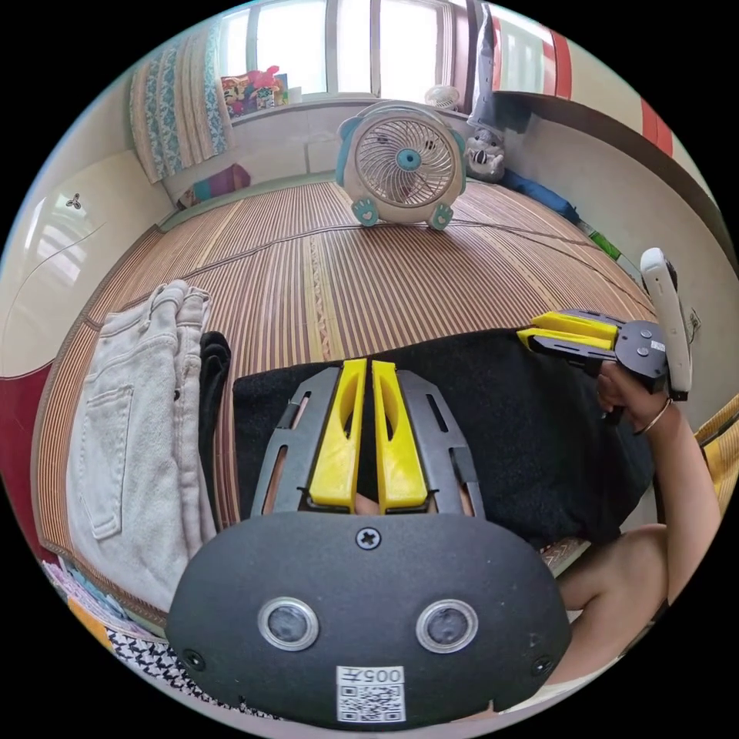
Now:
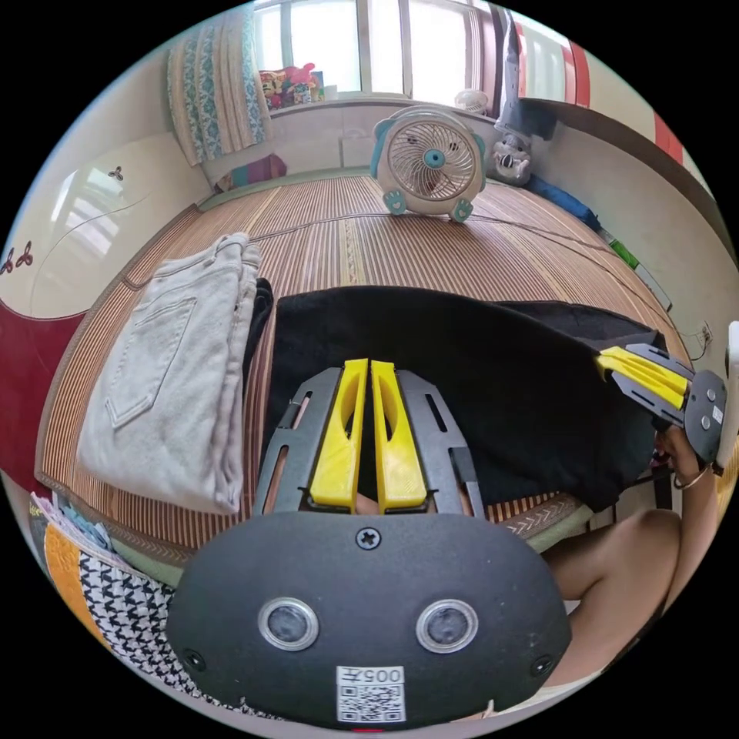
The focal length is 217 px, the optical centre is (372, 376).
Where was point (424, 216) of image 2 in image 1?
[399, 225]
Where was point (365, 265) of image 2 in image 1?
[334, 293]
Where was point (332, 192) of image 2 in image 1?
[297, 203]
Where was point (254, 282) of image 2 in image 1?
[196, 351]
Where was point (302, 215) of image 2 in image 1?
[263, 232]
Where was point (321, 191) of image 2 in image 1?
[285, 202]
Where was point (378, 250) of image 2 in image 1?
[348, 272]
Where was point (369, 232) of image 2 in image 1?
[338, 249]
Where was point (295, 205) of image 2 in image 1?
[257, 221]
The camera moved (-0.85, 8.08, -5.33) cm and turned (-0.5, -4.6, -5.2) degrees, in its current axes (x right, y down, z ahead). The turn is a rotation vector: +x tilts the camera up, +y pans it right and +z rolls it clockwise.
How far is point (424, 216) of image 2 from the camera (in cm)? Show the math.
Match in image 1: (399, 225)
Lens distortion: too large to triangulate
Estimated depth ≈ 54.6 cm
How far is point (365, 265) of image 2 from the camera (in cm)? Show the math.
Match in image 1: (334, 293)
Lens distortion: too large to triangulate
Estimated depth ≈ 40.0 cm
